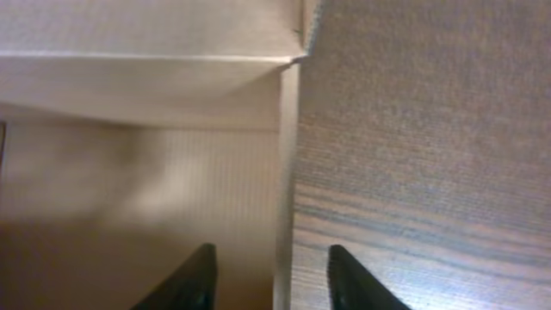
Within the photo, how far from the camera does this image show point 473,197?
0.168 metres

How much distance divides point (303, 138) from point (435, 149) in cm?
8.1

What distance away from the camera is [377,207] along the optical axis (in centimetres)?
17.1

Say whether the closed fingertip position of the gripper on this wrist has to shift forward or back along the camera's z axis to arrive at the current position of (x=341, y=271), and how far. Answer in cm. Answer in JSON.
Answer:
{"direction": "back", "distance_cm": 1.8}

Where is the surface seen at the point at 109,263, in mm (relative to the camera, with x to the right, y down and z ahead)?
(-104, 70, 177)

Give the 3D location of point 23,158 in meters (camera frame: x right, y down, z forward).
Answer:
(-0.166, 0.003, 0.184)

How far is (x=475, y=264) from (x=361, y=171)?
0.087m

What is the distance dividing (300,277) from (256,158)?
78 mm

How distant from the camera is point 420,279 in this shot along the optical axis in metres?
0.167

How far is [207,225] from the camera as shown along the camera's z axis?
0.175 meters

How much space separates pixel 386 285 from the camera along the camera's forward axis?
16.8 cm

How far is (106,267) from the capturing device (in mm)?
176

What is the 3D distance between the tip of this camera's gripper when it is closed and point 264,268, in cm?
8.5

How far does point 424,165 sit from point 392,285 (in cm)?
7.5

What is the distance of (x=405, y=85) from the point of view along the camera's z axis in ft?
0.574

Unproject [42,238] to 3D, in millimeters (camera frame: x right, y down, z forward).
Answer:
(-150, 55, 180)

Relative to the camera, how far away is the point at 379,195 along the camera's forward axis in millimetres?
171

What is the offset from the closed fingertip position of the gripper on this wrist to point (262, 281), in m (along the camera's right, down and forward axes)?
(-0.006, 0.043, 0.076)

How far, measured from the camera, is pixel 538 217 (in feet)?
0.543

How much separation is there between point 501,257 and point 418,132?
89 mm

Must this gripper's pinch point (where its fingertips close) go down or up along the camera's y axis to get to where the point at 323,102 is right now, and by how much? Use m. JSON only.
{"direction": "up", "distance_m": 0.068}

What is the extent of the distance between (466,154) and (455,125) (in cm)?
1.9
